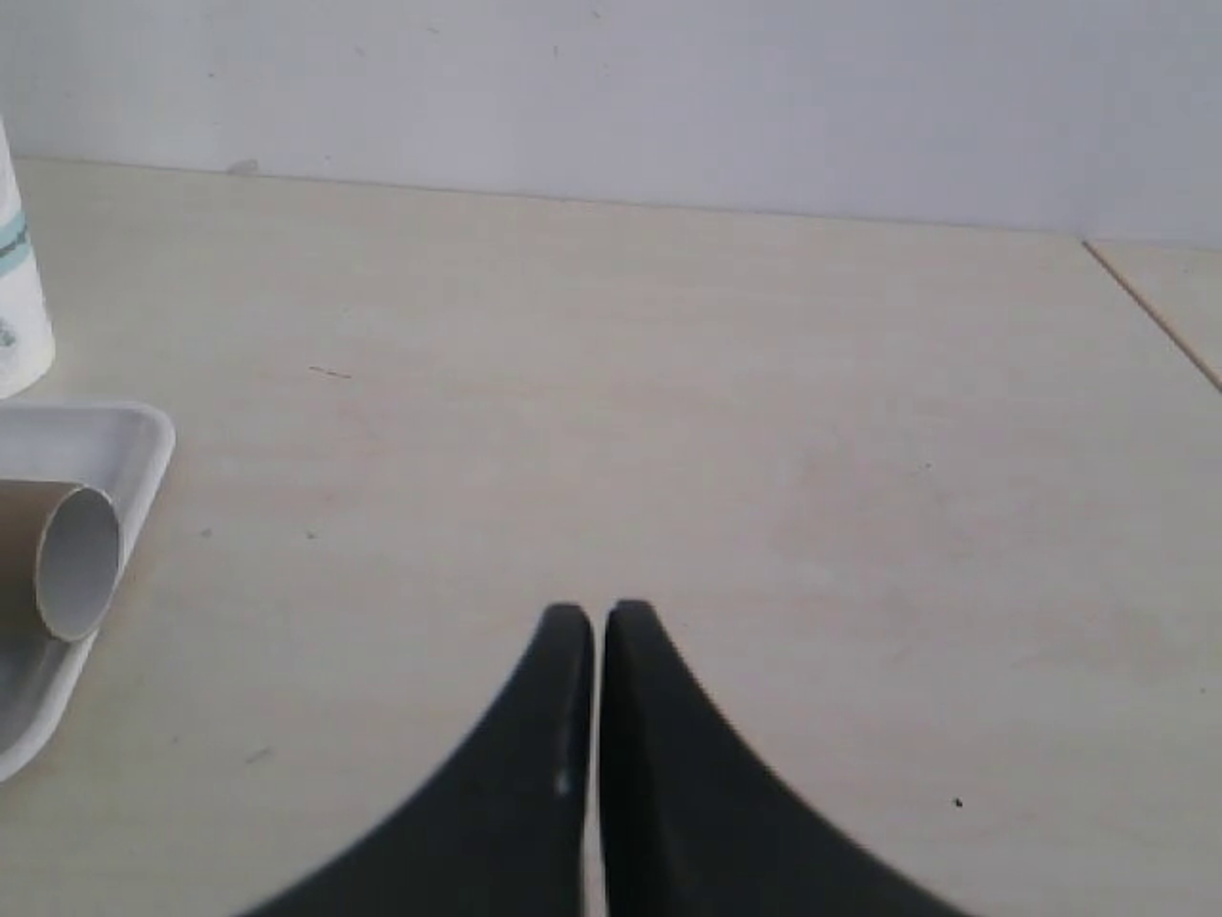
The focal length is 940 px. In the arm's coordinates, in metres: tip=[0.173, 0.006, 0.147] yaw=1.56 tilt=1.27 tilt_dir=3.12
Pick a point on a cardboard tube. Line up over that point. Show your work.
Cardboard tube: pixel (62, 539)
Going straight down, the gripper lands: below the picture
Offset right in the picture ≈ -0.170 m
Offset up in the picture ≈ 0.146 m
Picture right, in the arm's axes = (cos(yaw), sin(yaw)) = (cos(1.56), sin(1.56)) = (0.011, 1.000)
Picture up, in the arm's axes = (-sin(yaw), cos(yaw)) = (-1.000, 0.011)
Move = offset right × picture right + offset up × picture up = -0.170 × (0.011, 1.000) + 0.146 × (-1.000, 0.011) = (-0.148, -0.168) m
New position = tip + move = (0.173, 0.006) + (-0.148, -0.168) = (0.025, -0.162) m
Distance to move = √((-0.148)² + (-0.168)²) = 0.224 m
Already lined up (within 0.02 m)? 0.224 ≥ 0.02, so no
